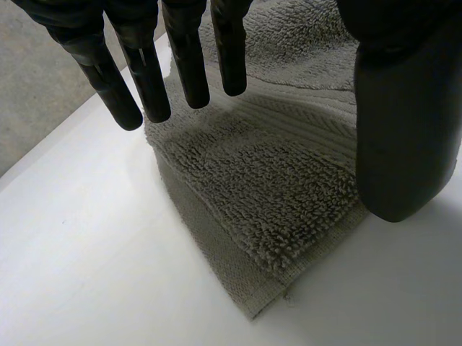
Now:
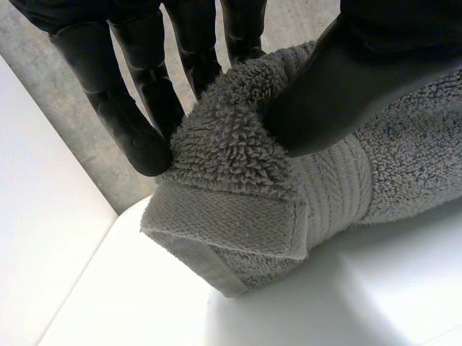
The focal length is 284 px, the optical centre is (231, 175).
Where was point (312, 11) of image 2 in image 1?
out of view
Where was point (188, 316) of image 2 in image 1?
[46, 241]
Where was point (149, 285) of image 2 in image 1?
[16, 233]
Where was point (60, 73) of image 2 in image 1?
out of view
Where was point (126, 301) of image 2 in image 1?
out of view
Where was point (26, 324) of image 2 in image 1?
out of view
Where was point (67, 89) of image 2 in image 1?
out of view
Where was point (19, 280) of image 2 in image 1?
out of view
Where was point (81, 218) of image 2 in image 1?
out of view
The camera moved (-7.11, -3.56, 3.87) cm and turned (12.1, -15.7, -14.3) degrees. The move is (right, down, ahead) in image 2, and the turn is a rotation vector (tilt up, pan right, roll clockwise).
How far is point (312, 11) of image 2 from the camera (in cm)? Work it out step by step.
Match in image 1: out of view, so can't triangulate
Depth ≈ 58.6 cm
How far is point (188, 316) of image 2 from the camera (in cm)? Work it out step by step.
Match in image 1: (46, 241)
Lens distortion: small
Without the rotation = (46, 241) rotated by (-12.1, 15.7, 14.3) degrees = (119, 258)
Parallax in x = 119 - 188 = -69 px
Pixels from centre = 119 - 231 = -112 px
Depth = (focal length × move right - pixels from centre × move ahead) / parallax = (284 × (-7.11) - (-112) × 3.87) / (-69) = (-2019.24 - (-433.44)) / (-69) = -1585.8 / (-69) = 23.0 cm
